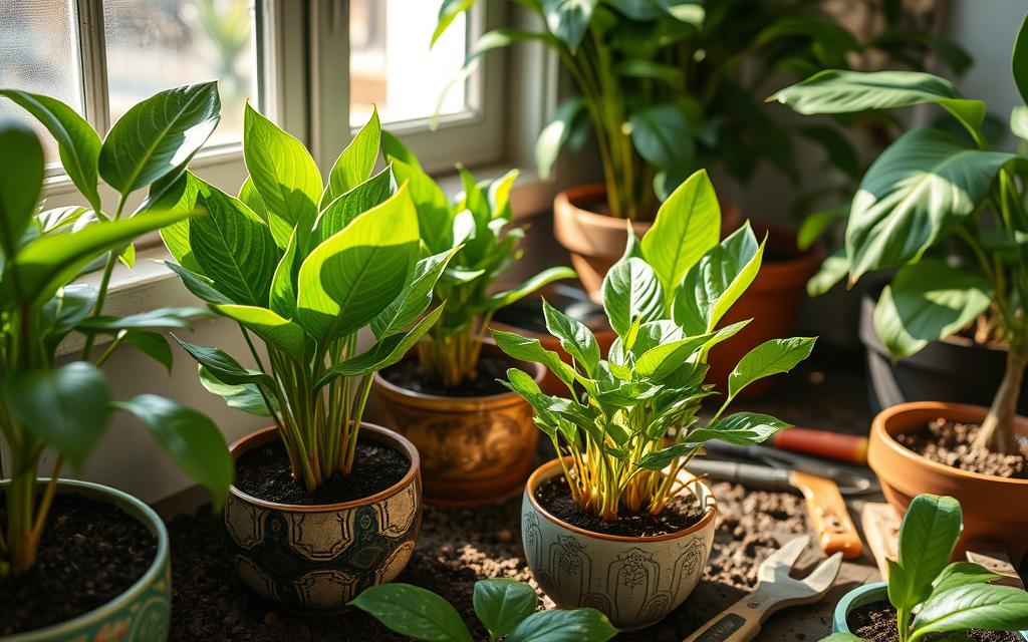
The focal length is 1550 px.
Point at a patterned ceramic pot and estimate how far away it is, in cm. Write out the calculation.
Position in the image: (323, 537)
Edges: (230, 557), (420, 514)
Apparent size = √((420 − 230)² + (557 − 514)²) = 195 px
Physical size ≈ 14.4 cm
Depth = focal length × physical size ÷ apparent size = 1550 × 14.4 ÷ 195 = 114.5 cm
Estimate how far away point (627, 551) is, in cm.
115.4
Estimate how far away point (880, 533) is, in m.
1.36
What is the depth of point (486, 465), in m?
1.37
